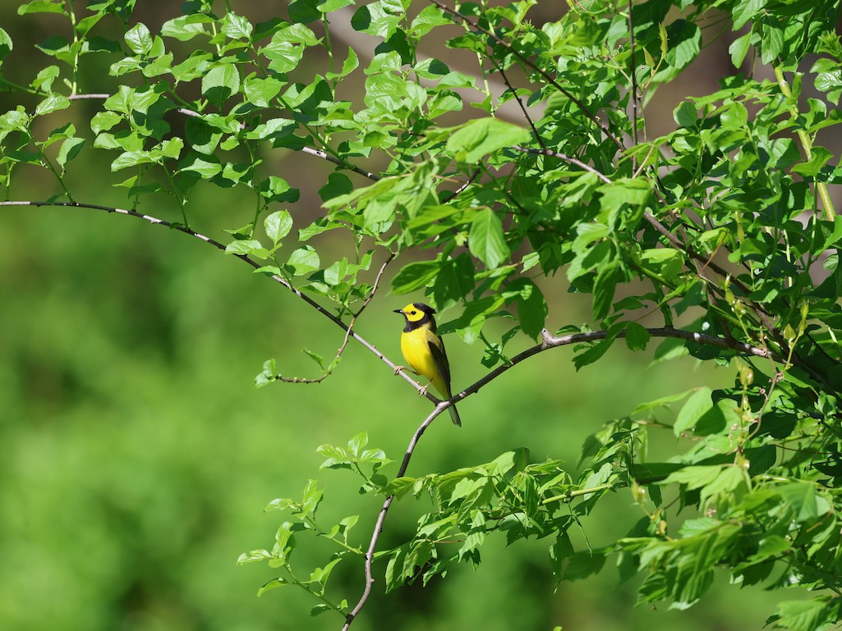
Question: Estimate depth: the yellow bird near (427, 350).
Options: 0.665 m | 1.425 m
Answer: 1.425 m

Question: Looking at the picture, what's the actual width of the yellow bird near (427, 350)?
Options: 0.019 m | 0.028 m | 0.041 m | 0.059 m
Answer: 0.041 m

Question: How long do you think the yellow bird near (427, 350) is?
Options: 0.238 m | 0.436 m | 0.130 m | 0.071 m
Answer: 0.130 m

